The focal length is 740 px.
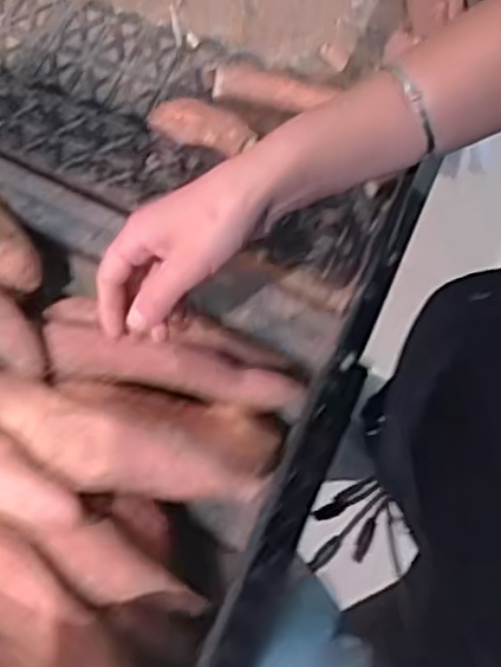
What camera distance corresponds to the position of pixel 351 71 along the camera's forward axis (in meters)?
0.73

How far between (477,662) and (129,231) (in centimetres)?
36.2

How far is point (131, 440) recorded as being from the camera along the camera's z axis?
1.605ft

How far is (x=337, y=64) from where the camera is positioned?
72.6cm

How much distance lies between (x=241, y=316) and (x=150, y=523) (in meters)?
0.17

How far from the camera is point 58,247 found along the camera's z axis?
0.63m

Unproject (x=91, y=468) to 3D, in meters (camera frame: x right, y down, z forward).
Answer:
(-0.103, 0.085, 0.492)

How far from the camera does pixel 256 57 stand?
0.72m

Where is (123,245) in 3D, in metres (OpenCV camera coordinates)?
(-0.079, -0.055, 0.457)

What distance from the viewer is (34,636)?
0.47 metres

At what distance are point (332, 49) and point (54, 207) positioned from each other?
0.32 meters

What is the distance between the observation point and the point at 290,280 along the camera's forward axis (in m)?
0.65

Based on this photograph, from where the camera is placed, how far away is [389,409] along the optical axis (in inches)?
24.97

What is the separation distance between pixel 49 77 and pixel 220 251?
14.70 inches

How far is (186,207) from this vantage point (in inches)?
17.40

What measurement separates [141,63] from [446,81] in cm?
36.6

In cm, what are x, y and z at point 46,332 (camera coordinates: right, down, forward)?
(-15.6, 0.0, 56.5)

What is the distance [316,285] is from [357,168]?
20.1 centimetres
